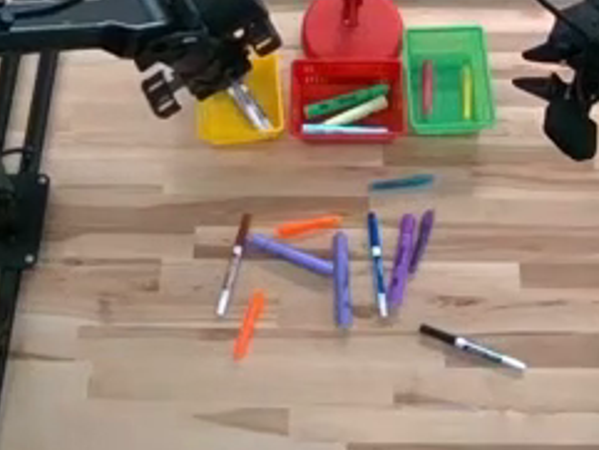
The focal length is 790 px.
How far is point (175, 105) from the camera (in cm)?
97.7
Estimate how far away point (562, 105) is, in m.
0.775
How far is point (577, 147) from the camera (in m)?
0.783
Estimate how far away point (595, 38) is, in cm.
75.8
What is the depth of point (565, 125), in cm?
76.8
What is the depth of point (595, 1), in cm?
81.9
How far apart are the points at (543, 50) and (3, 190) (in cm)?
62.9
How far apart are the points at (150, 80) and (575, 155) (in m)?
0.513
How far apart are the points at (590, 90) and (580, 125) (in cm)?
4.2
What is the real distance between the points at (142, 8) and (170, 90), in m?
0.196
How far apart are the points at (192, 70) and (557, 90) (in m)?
0.409
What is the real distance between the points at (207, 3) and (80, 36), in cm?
14.4
